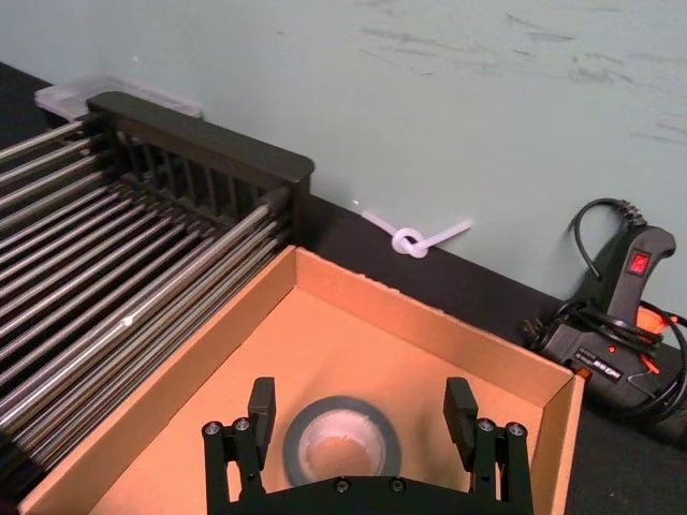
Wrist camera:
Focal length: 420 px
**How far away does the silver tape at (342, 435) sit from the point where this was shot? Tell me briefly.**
About 23.7 cm.

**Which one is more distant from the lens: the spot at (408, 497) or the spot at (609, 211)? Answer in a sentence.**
The more distant is the spot at (609, 211).

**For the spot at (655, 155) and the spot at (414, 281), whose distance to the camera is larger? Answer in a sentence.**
That's the spot at (414, 281).

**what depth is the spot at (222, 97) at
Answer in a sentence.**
Its depth is about 41.6 cm.

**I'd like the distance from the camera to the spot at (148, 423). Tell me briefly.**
Around 22.3 cm.

